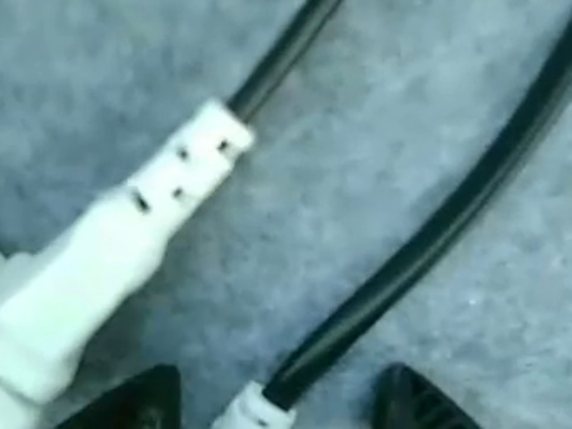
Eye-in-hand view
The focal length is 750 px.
the point at (455, 243) depth value: 0.093 m
the point at (297, 235) depth value: 0.094 m
the point at (410, 191) distance from lens: 0.093 m
the point at (138, 91) depth: 0.085 m
the point at (235, 46) depth: 0.084 m
the point at (361, 289) depth value: 0.097 m
range to the point at (557, 32): 0.087 m
